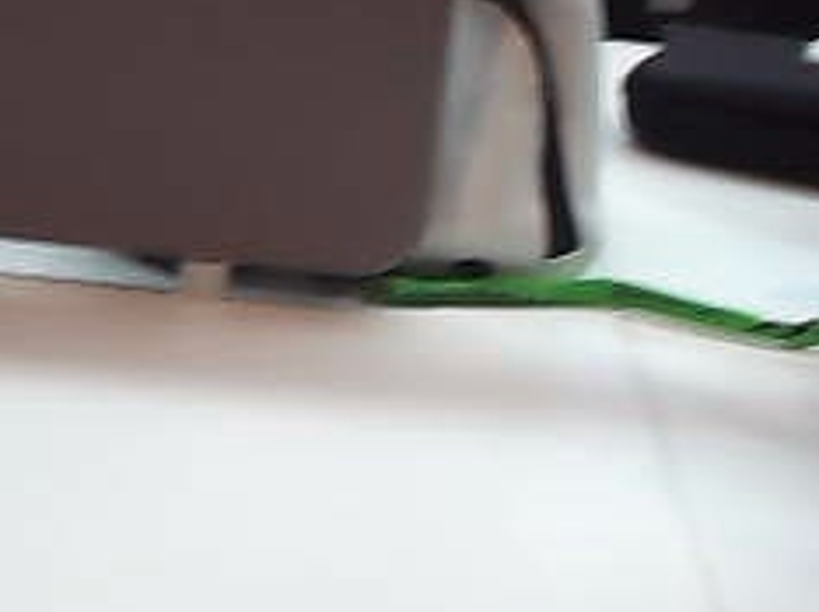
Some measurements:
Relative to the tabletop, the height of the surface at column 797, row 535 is 0.0 cm.
